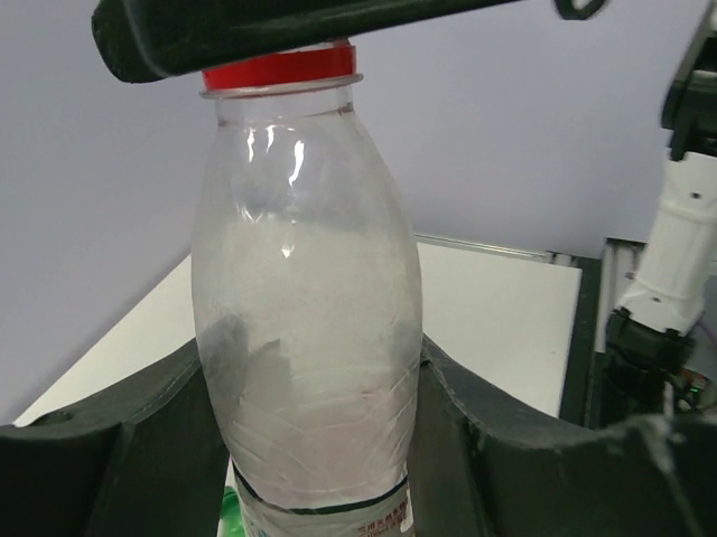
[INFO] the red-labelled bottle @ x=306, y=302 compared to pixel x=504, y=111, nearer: red-labelled bottle @ x=306, y=302
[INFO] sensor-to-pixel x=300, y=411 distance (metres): 0.101
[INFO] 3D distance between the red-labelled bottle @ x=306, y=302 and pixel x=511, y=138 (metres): 0.782
